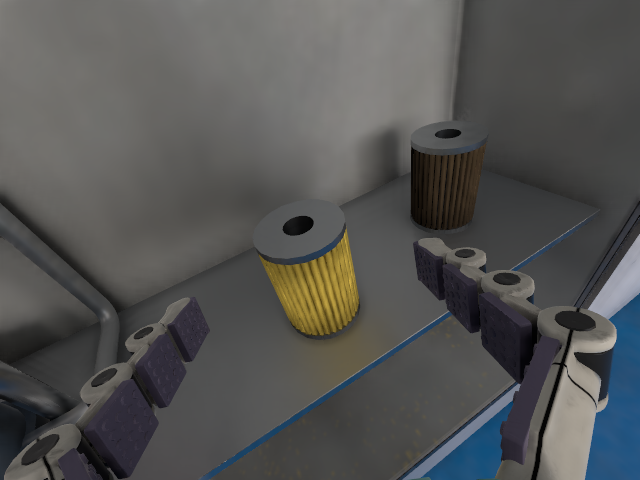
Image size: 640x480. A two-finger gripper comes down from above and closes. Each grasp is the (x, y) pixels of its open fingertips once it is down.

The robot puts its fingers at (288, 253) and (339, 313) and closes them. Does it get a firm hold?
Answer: No

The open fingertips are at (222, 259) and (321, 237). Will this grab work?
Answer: No

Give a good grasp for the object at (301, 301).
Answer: [[253, 272], [360, 237]]

